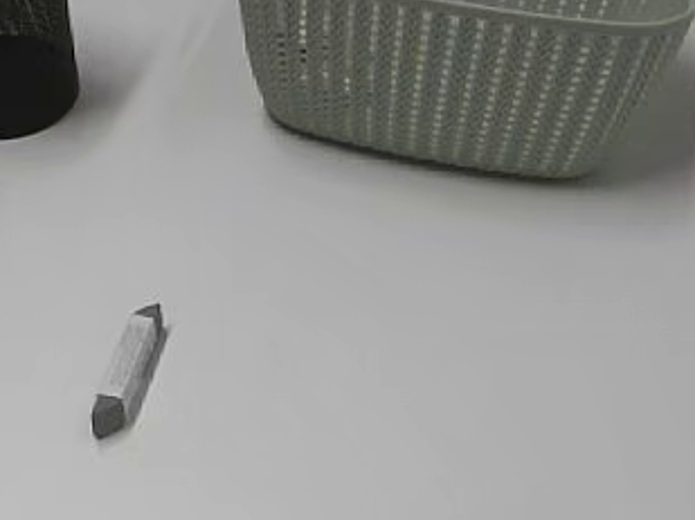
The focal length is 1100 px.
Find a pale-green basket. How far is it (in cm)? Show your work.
Pixel: (475, 41)
Endpoints: (248, 54), (675, 54)
Span in pixels = 675 - 248 = 427 px
True span ~ 18.1 cm
Distance = focal length * true span / span in pixels = 1100 * 18.1 / 427 = 46.6 cm
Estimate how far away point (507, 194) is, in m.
0.500
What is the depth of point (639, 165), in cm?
51.4
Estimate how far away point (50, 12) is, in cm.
49.6
